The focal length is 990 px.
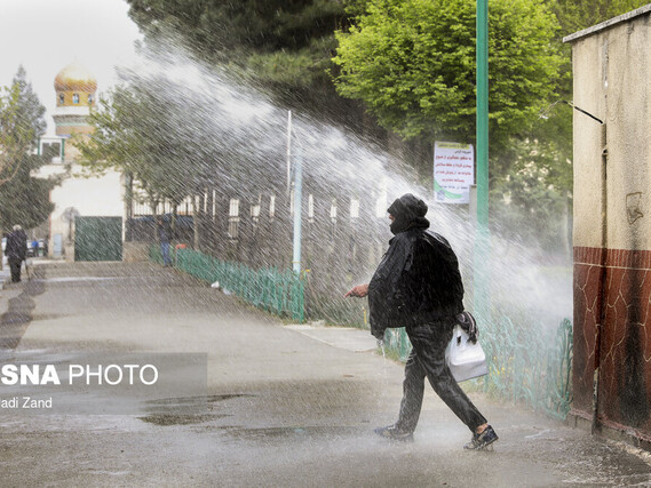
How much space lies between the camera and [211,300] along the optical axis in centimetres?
2242

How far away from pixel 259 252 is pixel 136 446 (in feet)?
65.3

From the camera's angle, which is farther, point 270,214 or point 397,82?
point 270,214

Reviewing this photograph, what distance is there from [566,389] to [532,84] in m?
8.52

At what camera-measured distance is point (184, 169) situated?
2969 centimetres

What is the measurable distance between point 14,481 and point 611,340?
3964 millimetres

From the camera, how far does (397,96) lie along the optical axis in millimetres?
15493

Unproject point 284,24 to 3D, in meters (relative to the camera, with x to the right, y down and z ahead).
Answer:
(-0.84, -4.46, 20.18)

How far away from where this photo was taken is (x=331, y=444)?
6758mm

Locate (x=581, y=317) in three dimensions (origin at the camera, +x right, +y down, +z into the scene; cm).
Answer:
(185, 53, 721)

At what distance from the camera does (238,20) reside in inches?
805

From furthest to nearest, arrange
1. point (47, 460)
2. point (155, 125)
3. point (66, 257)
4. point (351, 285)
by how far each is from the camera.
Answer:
1. point (66, 257)
2. point (155, 125)
3. point (351, 285)
4. point (47, 460)

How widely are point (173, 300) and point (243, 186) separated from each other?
17.6ft

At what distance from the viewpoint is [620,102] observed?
6824 millimetres

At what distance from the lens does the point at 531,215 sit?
61.1 meters

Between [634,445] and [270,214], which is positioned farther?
[270,214]

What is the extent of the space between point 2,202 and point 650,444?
60894mm

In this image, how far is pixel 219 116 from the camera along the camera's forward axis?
968 inches

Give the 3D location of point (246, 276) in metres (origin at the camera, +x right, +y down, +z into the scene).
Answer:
(-1.68, 0.68, 21.11)

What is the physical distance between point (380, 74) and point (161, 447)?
1006 centimetres

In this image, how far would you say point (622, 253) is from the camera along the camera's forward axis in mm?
6722

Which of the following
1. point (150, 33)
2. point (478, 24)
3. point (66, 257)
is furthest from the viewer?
point (66, 257)
